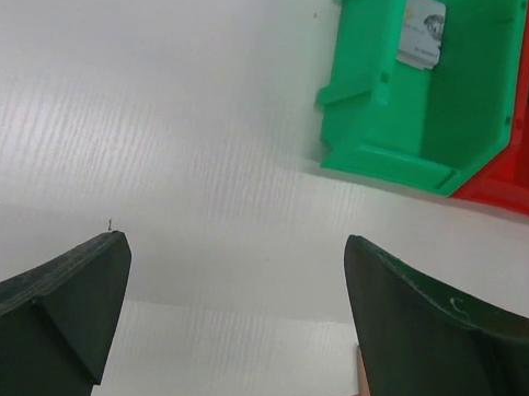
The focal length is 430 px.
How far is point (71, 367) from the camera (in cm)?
10.3
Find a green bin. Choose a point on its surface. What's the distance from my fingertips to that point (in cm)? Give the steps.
Where the fingertips would meet: pixel (234, 240), depth ≈ 15.0 cm
Green bin: pixel (375, 156), depth ≈ 30.4 cm
Forward = object depth − fingertip depth = 30.4 − 15.0 = 15.4 cm
Right of the fingertips ≈ 9.5 cm
Down from the fingertips ≈ -4.2 cm
Total distance = √(forward² + right² + down²) = √(15.4² + 9.5² + (-4.2)²) = 18.6 cm
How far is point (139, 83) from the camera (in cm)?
28.8
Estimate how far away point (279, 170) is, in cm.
32.5
